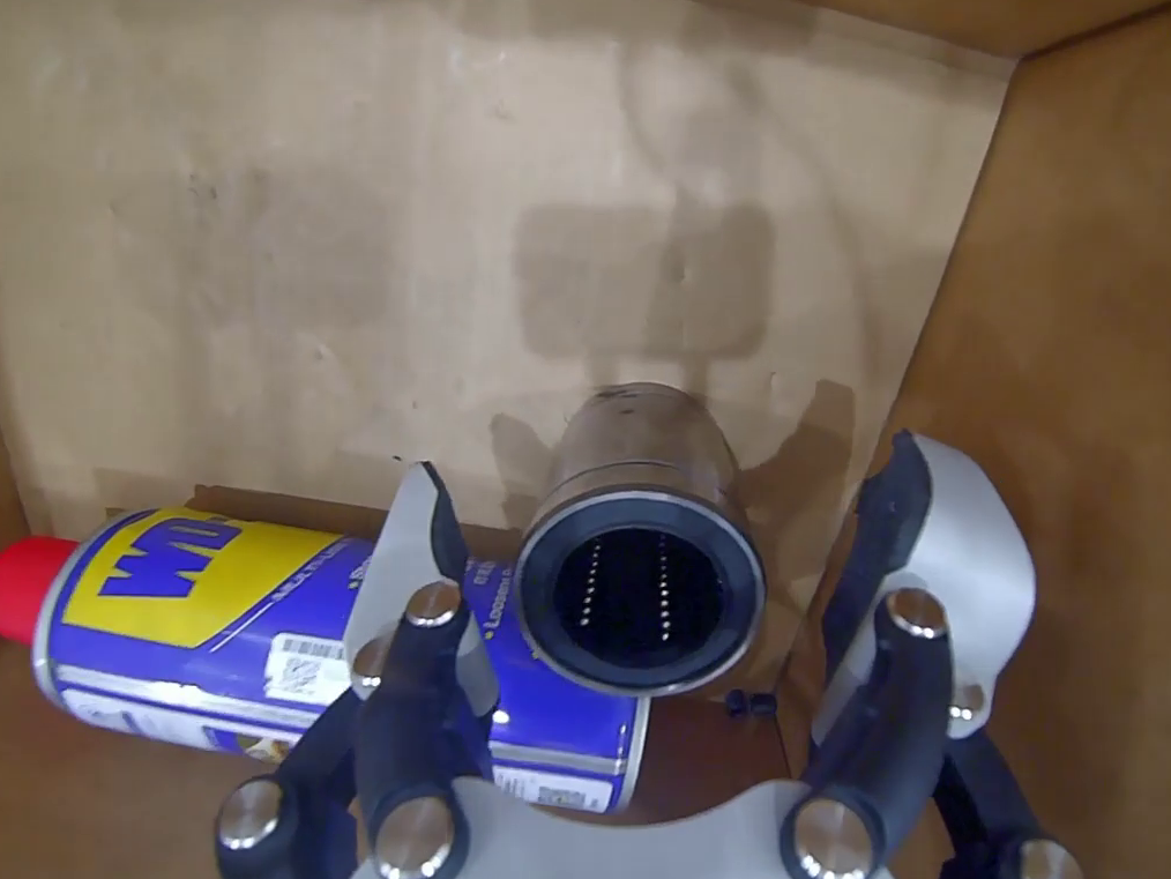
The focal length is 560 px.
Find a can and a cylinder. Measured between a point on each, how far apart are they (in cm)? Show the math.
Can: at (183, 624), depth ~ 13.3 cm
Cylinder: at (654, 514), depth ~ 11.3 cm
Difference in the image plane ~ 11.9 cm
Depth difference = 13.3 - 11.3 = 2.0 cm
Total distance = sqrt(difference in the image plane**2 + depth difference**2) = sqrt(11.9**2 + 2.0**2) = 12.1 cm
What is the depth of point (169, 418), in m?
0.172
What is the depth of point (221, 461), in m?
0.178
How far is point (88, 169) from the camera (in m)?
0.142
